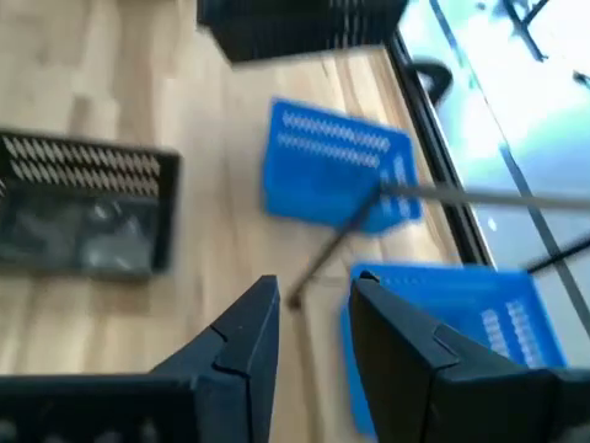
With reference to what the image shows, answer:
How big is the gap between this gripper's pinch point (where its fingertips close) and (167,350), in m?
0.231

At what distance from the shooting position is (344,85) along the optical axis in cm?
52.8

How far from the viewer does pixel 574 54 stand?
9.944 feet

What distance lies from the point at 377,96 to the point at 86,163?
37.4 cm

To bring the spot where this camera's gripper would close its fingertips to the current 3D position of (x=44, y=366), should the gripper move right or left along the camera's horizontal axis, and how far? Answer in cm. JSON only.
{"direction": "left", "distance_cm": 18.1}

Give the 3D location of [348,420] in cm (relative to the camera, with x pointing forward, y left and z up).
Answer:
(31.6, -4.2, -15.7)

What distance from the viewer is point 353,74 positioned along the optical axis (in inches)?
21.48

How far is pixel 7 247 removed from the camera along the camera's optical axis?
29.9 cm

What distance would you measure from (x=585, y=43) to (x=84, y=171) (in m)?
3.797

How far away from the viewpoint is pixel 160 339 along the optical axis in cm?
30.2

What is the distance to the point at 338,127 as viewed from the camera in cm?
42.3

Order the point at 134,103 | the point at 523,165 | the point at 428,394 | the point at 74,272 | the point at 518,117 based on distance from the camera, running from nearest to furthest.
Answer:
1. the point at 428,394
2. the point at 74,272
3. the point at 134,103
4. the point at 523,165
5. the point at 518,117

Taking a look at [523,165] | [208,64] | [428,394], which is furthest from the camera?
[523,165]

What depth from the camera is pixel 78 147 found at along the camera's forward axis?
312 millimetres

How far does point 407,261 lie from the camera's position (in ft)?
1.365

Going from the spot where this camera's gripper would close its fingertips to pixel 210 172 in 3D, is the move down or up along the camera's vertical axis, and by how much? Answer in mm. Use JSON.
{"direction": "up", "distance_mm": 67}

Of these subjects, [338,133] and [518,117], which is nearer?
[338,133]

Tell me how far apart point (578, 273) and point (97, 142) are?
2097mm

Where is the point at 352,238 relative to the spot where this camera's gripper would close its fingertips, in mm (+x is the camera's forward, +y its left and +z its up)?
(297, -51, 2)

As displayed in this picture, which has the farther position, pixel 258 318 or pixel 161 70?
pixel 161 70

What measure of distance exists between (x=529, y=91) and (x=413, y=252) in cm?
267.9

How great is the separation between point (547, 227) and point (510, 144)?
539mm

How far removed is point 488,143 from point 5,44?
2235 mm

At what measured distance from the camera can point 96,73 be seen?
0.417 m

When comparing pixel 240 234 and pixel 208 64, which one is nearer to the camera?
pixel 240 234

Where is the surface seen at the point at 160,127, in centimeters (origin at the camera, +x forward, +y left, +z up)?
(40.3, 13.8, 9.7)

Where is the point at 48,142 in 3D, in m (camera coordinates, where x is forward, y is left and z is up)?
(0.305, 0.195, 0.063)
